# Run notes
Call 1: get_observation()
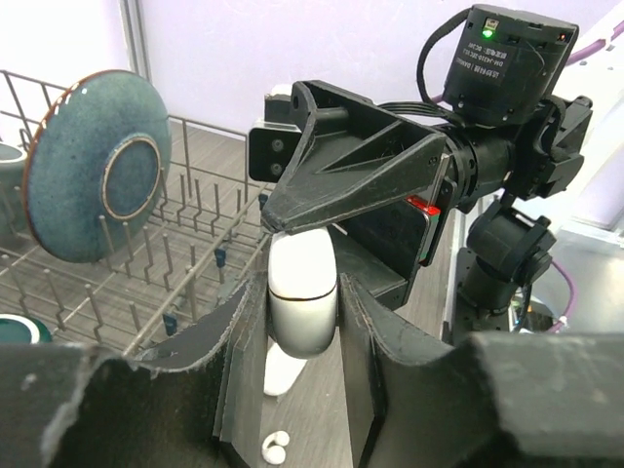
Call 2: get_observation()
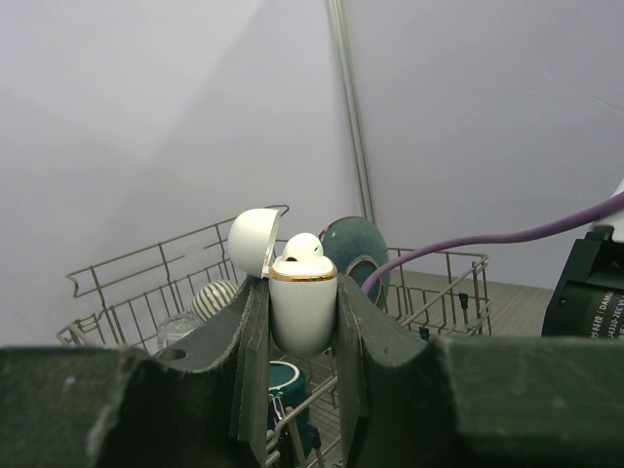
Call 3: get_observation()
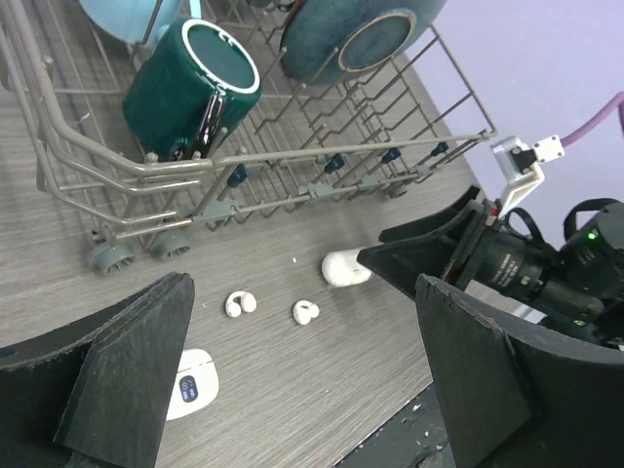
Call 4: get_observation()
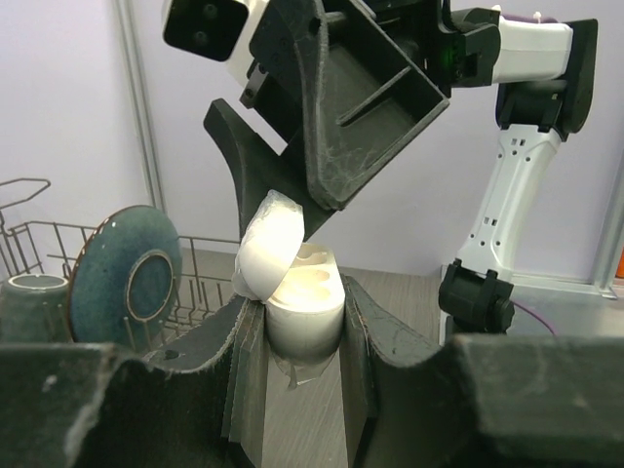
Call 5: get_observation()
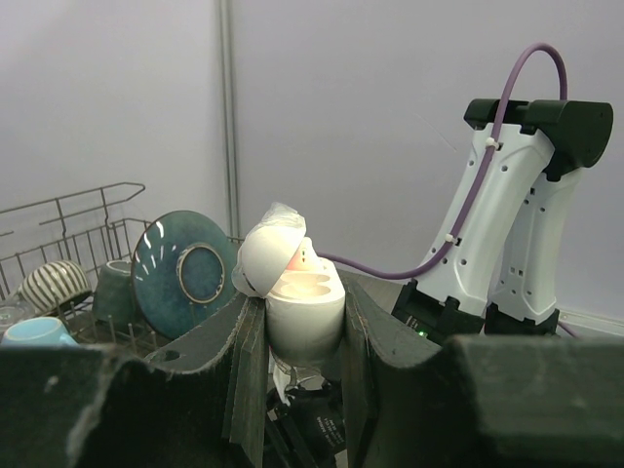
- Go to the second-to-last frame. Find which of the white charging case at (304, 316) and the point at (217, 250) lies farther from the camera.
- the point at (217, 250)
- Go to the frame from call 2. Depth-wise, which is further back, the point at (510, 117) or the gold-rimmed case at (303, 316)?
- the point at (510, 117)
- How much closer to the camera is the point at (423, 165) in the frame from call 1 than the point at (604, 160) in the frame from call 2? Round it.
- 19 inches
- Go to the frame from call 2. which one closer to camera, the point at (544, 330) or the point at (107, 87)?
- the point at (544, 330)
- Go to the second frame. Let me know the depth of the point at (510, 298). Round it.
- 29 inches
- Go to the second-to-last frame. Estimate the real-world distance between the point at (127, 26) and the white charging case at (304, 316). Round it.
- 37 inches
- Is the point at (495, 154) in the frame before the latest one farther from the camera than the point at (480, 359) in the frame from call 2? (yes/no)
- yes
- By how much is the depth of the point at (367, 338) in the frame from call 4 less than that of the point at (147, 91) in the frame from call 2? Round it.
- 24 inches
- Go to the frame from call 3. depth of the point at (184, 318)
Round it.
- 6 inches
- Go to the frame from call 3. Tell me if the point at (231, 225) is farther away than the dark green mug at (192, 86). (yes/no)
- yes
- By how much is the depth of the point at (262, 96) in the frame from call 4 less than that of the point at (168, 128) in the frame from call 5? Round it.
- 25 inches
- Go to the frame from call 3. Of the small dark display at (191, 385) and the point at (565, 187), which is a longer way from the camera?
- the point at (565, 187)
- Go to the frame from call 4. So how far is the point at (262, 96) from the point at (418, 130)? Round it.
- 4 inches
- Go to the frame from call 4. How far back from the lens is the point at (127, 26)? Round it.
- 32 inches
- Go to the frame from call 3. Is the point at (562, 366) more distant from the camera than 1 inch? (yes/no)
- yes
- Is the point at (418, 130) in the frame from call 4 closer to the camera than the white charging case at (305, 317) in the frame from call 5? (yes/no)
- no
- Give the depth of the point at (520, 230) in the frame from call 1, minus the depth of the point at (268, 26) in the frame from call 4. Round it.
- 9 inches
